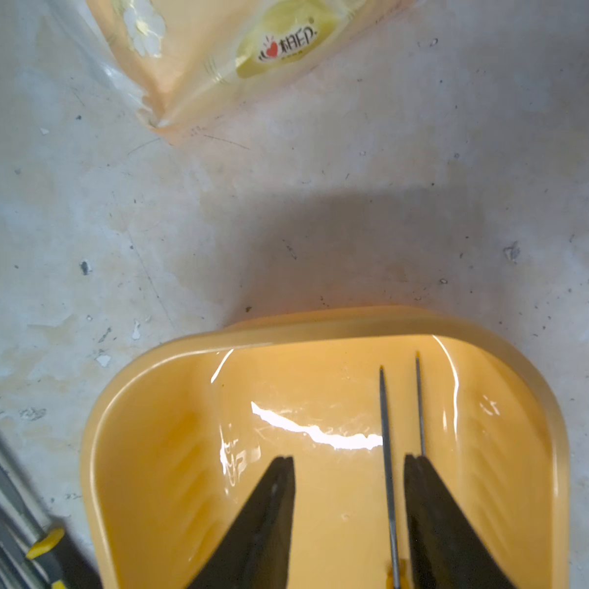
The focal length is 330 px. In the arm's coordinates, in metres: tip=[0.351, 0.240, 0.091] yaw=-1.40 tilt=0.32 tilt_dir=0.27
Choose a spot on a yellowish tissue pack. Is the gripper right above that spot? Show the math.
Yellowish tissue pack: at (196, 56)
Going straight down, the gripper lands at: (345, 370)
Offset right in the image ≈ -0.053 m
Offset up in the image ≈ 0.123 m
Image right, in the arm's axes = (cos(yaw), sin(yaw)) = (cos(-1.40), sin(-1.40)) = (0.170, -0.985)
Image up, in the arm's axes = (-sin(yaw), cos(yaw)) = (0.985, 0.170)
Move = offset right × image right + offset up × image up = -0.053 × (0.170, -0.985) + 0.123 × (0.985, 0.170) = (0.112, 0.073) m
Target = tip + move = (0.351, 0.240) + (0.112, 0.073) = (0.463, 0.313) m
Length of the move = √(0.112² + 0.073²) = 0.134 m
Lined up (within 0.02 m)? 0.134 ≥ 0.02, so no
